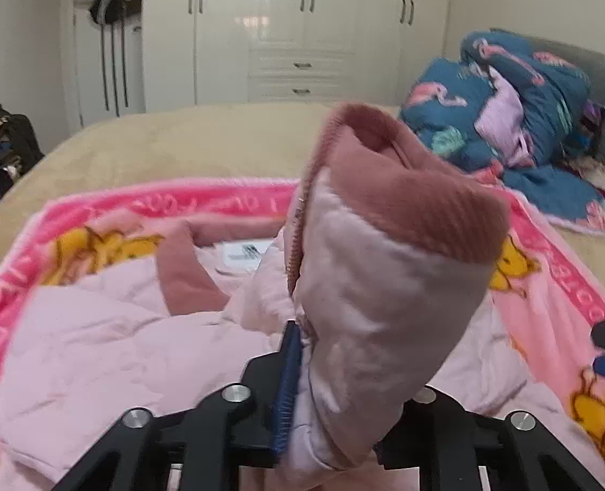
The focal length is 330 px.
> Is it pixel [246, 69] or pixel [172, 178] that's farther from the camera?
Pixel [246, 69]
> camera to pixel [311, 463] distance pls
2.8in
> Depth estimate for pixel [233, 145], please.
36.4in
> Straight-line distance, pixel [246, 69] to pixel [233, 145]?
63.9in
